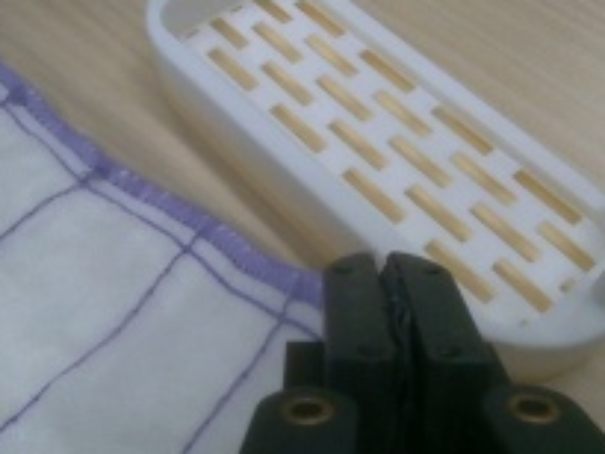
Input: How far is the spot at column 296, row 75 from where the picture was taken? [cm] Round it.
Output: 20 centimeters
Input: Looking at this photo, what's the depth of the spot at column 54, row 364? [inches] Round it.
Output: 6 inches
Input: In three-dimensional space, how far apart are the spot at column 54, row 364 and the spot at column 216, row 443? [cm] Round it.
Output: 5 centimeters
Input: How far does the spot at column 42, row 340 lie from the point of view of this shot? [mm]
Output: 168 millimeters
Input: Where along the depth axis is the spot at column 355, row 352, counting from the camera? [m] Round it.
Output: 0.08 meters
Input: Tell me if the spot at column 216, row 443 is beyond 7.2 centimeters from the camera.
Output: yes
